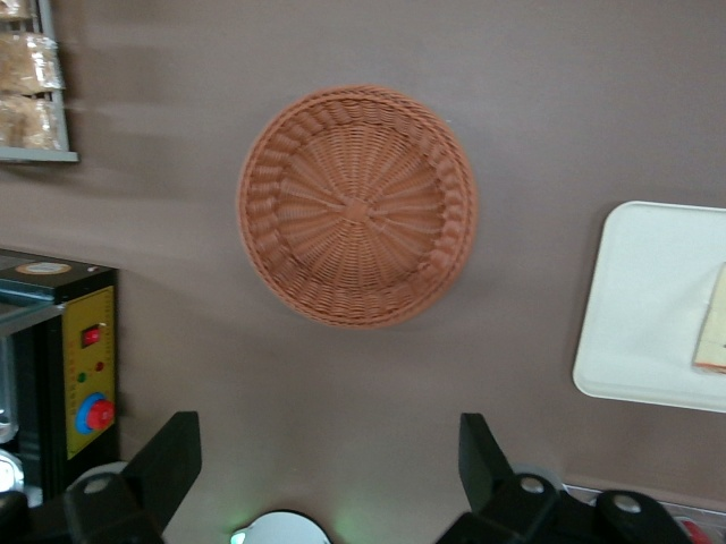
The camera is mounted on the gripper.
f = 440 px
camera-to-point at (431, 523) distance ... 684 mm
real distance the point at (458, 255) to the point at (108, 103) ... 511 mm
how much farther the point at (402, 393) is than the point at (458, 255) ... 114 mm
